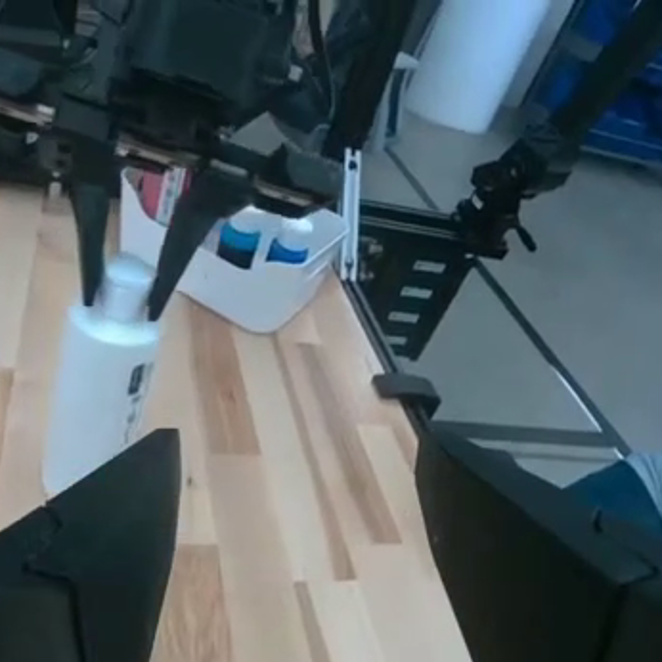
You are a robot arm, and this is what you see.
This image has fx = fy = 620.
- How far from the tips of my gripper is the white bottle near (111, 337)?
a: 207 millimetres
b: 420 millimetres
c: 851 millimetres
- a: 207 millimetres
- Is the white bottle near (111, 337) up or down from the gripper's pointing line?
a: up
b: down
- b: down
